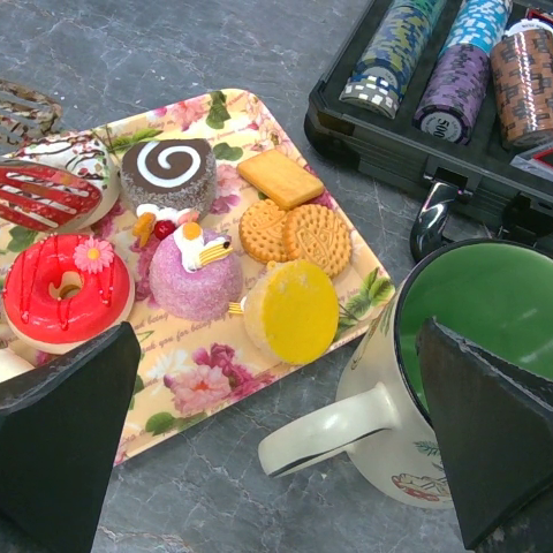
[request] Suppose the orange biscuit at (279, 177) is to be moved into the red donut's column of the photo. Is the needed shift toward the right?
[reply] No
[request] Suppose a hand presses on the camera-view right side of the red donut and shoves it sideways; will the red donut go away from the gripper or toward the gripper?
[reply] Away from the gripper
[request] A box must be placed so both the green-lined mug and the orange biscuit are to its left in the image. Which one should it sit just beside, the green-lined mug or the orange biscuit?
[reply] The green-lined mug
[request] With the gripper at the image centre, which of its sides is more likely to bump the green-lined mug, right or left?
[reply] Right
